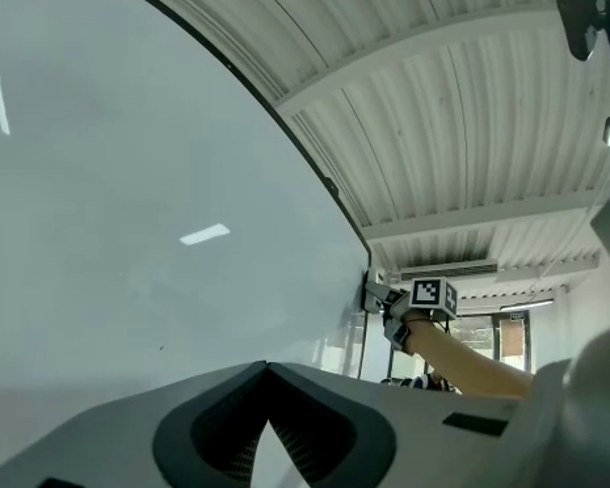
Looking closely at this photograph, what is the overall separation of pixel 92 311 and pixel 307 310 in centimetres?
28.2

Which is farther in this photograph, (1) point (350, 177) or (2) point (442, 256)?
(2) point (442, 256)

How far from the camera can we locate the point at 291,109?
1205 millimetres

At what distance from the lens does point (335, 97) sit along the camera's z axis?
1.271 m

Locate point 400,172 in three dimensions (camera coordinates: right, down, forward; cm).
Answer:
(89.3, -65.9, 176.1)

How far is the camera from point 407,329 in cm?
36.2

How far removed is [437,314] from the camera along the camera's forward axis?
341 millimetres

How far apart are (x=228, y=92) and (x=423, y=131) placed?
5.462 feet

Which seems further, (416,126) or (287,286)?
(416,126)

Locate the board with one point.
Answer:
[51,218]

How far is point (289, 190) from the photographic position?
0.328m

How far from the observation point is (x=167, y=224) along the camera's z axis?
0.503ft

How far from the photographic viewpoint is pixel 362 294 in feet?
1.768

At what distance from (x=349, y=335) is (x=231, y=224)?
0.378 m

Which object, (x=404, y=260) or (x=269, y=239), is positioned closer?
(x=269, y=239)

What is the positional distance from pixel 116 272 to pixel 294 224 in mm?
254

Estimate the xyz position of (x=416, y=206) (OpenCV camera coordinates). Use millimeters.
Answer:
(1228, -415, 2101)

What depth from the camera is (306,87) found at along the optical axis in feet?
3.587
